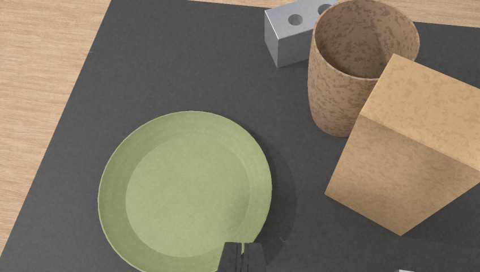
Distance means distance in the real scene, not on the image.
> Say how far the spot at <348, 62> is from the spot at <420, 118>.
approximately 6.4 inches
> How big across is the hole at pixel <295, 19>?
approximately 0.6 inches
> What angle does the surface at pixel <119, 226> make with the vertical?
approximately 52°
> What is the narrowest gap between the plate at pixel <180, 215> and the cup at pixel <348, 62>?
approximately 2.3 inches
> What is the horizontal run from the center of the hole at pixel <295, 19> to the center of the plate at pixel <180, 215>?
approximately 7.4 inches
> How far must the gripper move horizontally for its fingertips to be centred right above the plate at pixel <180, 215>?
approximately 4.0 inches
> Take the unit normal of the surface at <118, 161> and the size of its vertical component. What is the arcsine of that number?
approximately 49°
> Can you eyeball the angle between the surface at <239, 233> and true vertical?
approximately 53°
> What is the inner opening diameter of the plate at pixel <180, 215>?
approximately 5.8 inches
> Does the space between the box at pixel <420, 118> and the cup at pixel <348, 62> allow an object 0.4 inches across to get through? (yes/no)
no
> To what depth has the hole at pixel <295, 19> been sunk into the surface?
approximately 0.5 inches
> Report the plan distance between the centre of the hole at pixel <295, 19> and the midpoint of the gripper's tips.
approximately 9.6 inches
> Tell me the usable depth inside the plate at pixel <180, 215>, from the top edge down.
approximately 0.6 inches
